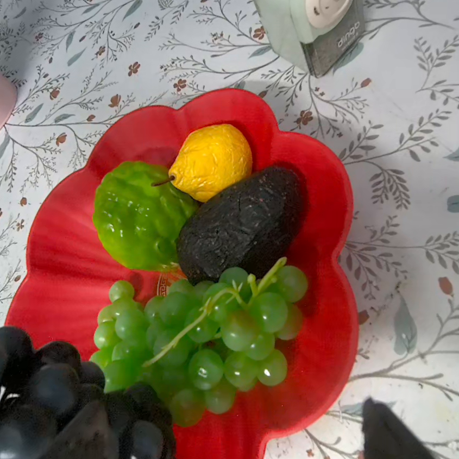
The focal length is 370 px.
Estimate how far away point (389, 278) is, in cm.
22.3
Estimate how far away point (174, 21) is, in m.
0.399
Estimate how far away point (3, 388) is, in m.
0.129
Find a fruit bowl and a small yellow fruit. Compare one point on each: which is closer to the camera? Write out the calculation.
Fruit bowl: pixel (73, 272), depth ≈ 29.1 cm
Small yellow fruit: pixel (214, 159), depth ≈ 23.5 cm
Depths: 23.5 < 29.1
Answer: small yellow fruit
